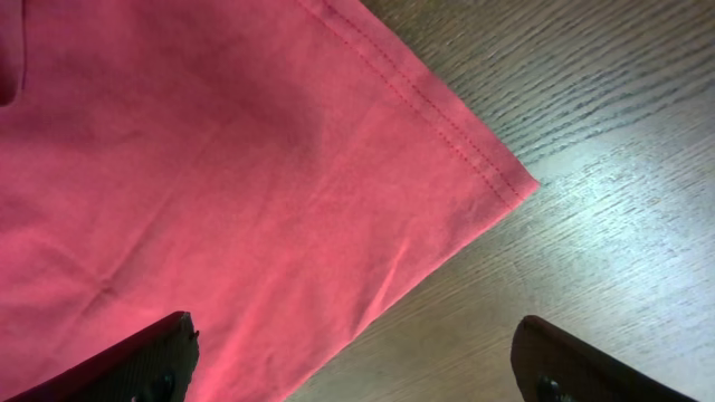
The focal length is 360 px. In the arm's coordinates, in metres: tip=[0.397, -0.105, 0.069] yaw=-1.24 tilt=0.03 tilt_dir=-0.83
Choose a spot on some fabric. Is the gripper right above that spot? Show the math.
Fabric: at (251, 171)
Spot straight below the gripper: (350, 209)
Error right in the image: about -0.043 m
Error up in the image: about 0.018 m
Image right, in the arm's axes = (cos(yaw), sin(yaw)) = (cos(-1.24), sin(-1.24)) = (0.325, -0.946)
Image up, in the arm's axes = (-sin(yaw), cos(yaw)) = (0.946, 0.325)
Move = error right * image right + error up * image up = -0.043 * (0.325, -0.946) + 0.018 * (0.946, 0.325) = (0.003, 0.047) m
Target = tip + move = (0.397, -0.105) + (0.003, 0.047) = (0.400, -0.058) m
Length of the move = sqrt(0.003^2 + 0.047^2) = 0.047 m
Lined up (within 0.02 m)? 0.047 >= 0.02, so no
